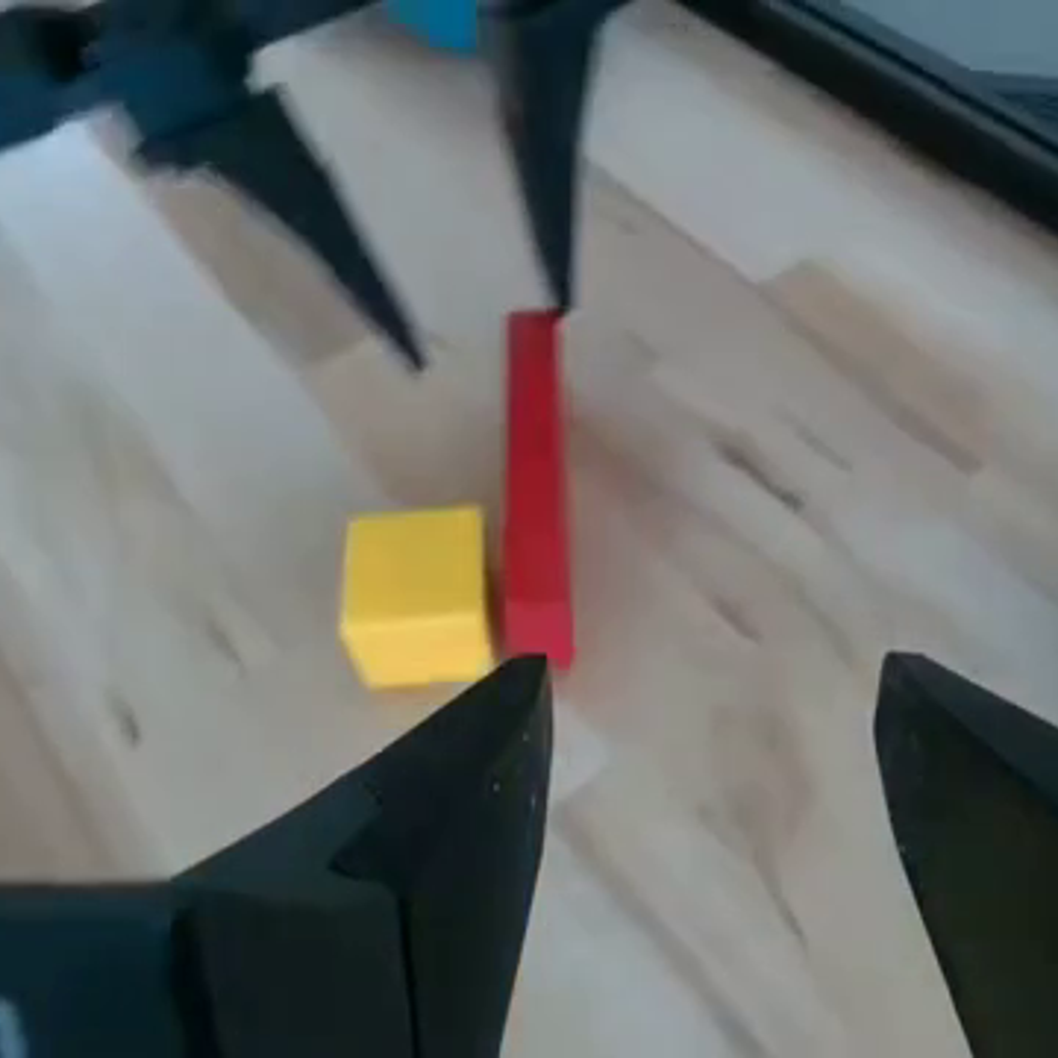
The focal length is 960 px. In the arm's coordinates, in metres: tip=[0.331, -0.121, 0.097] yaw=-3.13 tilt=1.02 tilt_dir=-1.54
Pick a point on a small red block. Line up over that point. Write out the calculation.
Small red block: at (536, 539)
Where the gripper would land: (698, 946)
Offset right in the image ≈ -0.034 m
Offset up in the image ≈ 0.077 m
Image right, in the arm's axes = (cos(yaw), sin(yaw)) = (cos(-3.13), sin(-3.13)) = (-1.000, -0.012)
Image up, in the arm's axes = (-sin(yaw), cos(yaw)) = (0.012, -1.000)
Move = offset right * image right + offset up * image up = -0.034 * (-1.000, -0.012) + 0.077 * (0.012, -1.000) = (0.035, -0.077) m
Goal = tip + move = (0.331, -0.121) + (0.035, -0.077) = (0.366, -0.198) m
Length of the move = sqrt(0.035^2 + (-0.077)^2) = 0.085 m
Lined up before the move (within 0.02 m)? 0.085 >= 0.02, so no
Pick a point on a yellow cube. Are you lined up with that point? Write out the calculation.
Yellow cube: at (418, 642)
Where the gripper would land: (698, 946)
Offset right in the image ≈ -0.058 m
Offset up in the image ≈ 0.056 m
Image right, in the arm's axes = (cos(yaw), sin(yaw)) = (cos(-3.13), sin(-3.13)) = (-1.000, -0.012)
Image up, in the arm's axes = (-sin(yaw), cos(yaw)) = (0.012, -1.000)
Move = offset right * image right + offset up * image up = -0.058 * (-1.000, -0.012) + 0.056 * (0.012, -1.000) = (0.059, -0.055) m
Goal = tip + move = (0.331, -0.121) + (0.059, -0.055) = (0.390, -0.176) m
Length of the move = sqrt(0.059^2 + (-0.055)^2) = 0.081 m
Lined up (within 0.02 m)? 0.081 >= 0.02, so no
